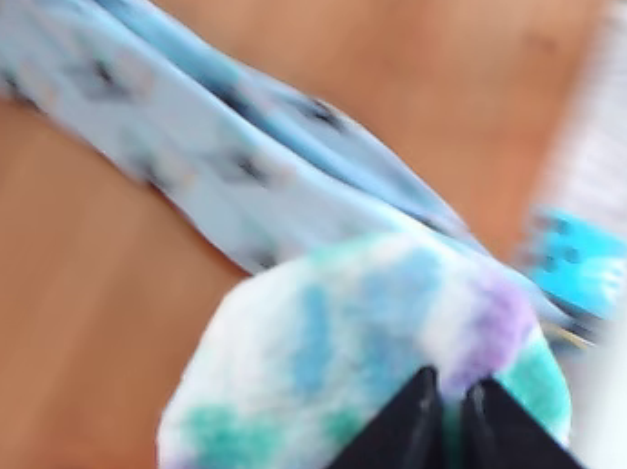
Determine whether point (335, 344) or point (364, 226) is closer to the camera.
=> Point (335, 344).
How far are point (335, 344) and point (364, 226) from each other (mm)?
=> About 158 mm.
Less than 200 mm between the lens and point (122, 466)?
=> No.
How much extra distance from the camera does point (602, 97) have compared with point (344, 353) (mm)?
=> About 215 mm.
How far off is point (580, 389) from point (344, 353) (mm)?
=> About 216 mm.
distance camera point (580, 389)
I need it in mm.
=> About 319 mm.
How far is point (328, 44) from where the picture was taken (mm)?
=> About 336 mm.
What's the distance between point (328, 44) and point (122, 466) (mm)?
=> About 177 mm.
